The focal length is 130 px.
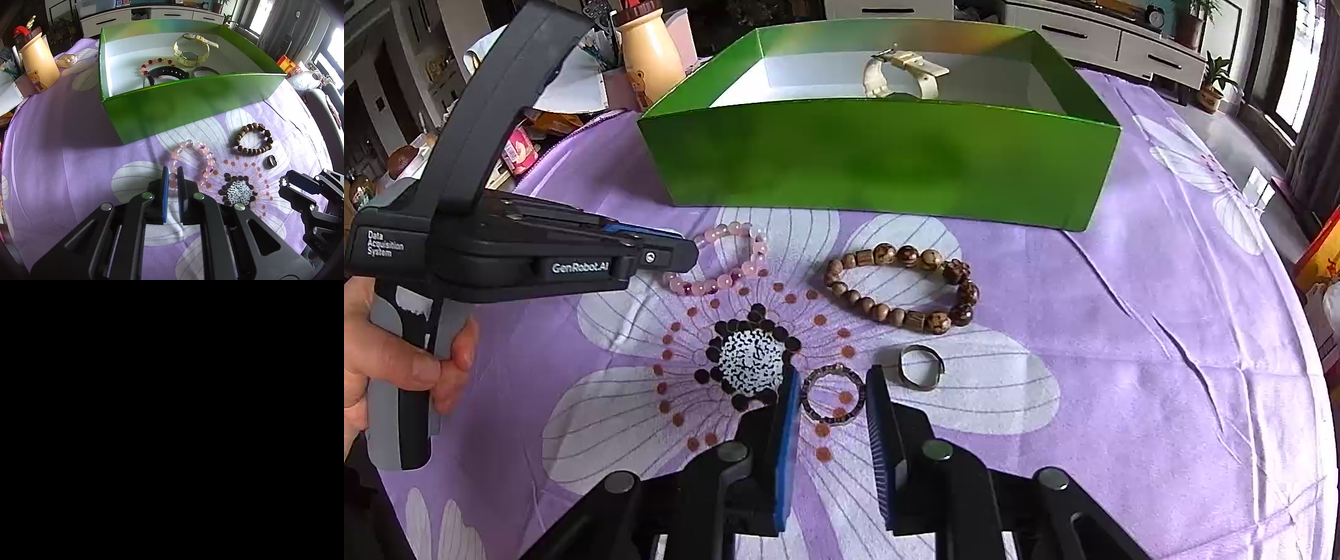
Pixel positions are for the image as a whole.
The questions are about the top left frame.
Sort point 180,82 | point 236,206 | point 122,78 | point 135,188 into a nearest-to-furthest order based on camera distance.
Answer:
1. point 236,206
2. point 180,82
3. point 135,188
4. point 122,78

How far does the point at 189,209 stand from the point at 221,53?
0.338m

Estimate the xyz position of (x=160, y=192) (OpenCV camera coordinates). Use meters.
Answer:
(-0.008, 0.038, 0.085)

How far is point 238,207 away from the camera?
66 mm

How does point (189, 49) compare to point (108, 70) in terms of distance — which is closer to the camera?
point (108, 70)

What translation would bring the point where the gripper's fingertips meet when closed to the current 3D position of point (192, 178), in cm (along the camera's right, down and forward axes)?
(2.2, 0.8, 0.1)

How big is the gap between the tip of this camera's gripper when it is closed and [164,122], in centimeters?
5.0

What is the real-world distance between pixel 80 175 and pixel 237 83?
0.196 metres

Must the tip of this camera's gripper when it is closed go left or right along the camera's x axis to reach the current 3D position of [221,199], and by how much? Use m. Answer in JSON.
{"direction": "right", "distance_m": 0.053}

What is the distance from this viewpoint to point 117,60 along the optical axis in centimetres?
20.9

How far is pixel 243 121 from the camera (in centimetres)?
17.5

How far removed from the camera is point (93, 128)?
143 mm

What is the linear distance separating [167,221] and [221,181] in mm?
70

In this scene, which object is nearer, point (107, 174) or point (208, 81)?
point (208, 81)

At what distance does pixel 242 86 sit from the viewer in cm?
12.7

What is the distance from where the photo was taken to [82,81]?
17.9 cm

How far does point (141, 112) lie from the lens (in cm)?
10.3

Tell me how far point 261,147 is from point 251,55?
191 millimetres

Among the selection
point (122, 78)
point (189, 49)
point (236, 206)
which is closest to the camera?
point (236, 206)

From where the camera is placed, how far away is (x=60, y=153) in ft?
0.399

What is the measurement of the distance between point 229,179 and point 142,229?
0.113 metres

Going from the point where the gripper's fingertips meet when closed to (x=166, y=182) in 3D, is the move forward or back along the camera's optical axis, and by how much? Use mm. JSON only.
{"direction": "back", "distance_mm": 34}

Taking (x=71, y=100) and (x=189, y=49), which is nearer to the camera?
(x=71, y=100)

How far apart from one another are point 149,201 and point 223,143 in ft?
0.380

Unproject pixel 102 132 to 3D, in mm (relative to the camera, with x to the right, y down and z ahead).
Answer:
(-83, -5, 142)

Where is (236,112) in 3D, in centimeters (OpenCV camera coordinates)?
(9.7, -3.6, 18.1)

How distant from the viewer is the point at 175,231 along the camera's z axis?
10.5 cm
